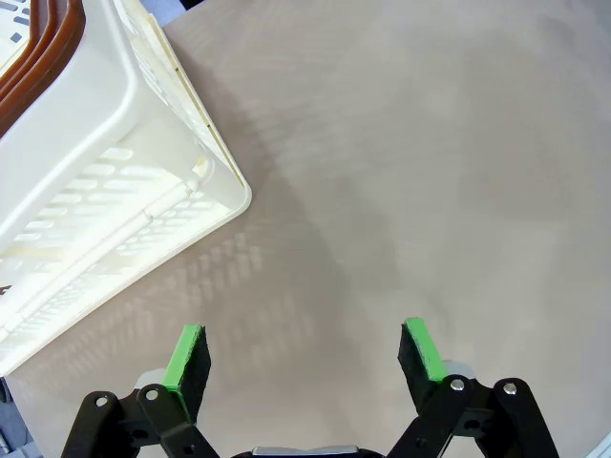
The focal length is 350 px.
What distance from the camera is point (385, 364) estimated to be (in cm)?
23.9

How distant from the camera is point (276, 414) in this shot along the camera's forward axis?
0.796 ft

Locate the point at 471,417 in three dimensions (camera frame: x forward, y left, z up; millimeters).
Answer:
(86, -50, -55)

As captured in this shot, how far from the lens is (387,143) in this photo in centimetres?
25.8

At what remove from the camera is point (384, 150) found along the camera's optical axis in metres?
0.258

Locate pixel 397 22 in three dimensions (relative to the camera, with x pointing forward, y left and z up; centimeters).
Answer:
(27.0, -8.6, 19.7)

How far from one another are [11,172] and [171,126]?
69 millimetres

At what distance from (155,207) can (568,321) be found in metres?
0.317

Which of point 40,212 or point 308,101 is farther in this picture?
point 308,101

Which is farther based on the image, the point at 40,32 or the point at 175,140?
the point at 175,140

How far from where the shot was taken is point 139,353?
0.853 feet

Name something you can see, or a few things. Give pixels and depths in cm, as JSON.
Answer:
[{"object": "Shopping basket", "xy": [106, 182], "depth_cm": 13.1}, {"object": "tan table", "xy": [410, 162], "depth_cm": 25.4}]

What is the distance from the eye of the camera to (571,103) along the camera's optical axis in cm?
24.3

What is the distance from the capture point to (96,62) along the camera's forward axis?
3.05 inches

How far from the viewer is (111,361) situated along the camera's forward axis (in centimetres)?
26.2

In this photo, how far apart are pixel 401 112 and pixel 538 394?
26.3cm

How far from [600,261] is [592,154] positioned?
100 millimetres
